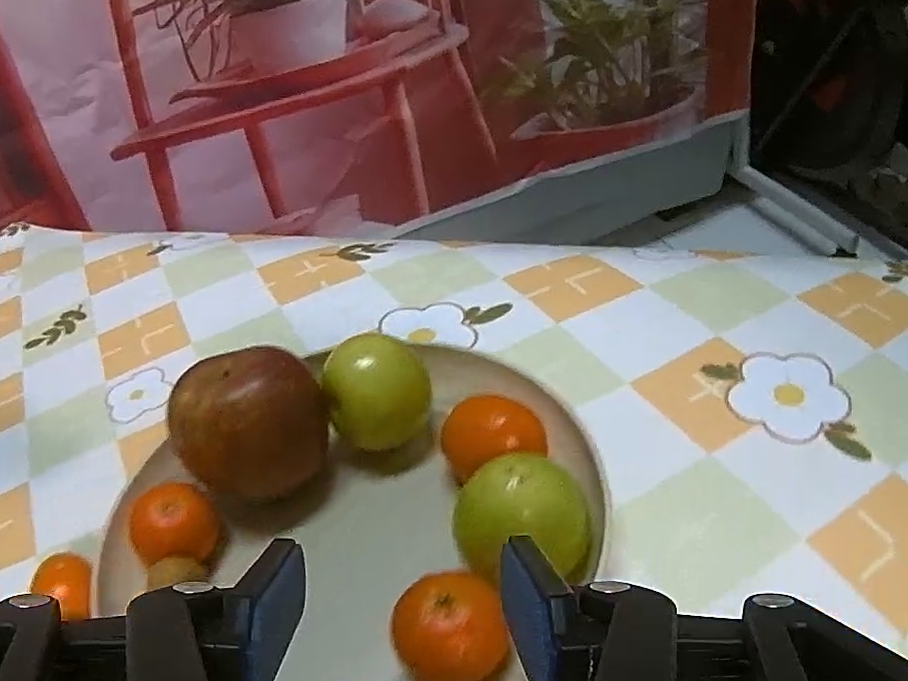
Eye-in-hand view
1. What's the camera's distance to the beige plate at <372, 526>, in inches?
approx. 11.4 inches
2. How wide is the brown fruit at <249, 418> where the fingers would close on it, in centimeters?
approx. 6.3 centimeters
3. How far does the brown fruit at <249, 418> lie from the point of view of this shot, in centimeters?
approx. 27.5 centimeters
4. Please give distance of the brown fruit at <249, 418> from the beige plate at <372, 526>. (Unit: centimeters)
approx. 6.4 centimeters
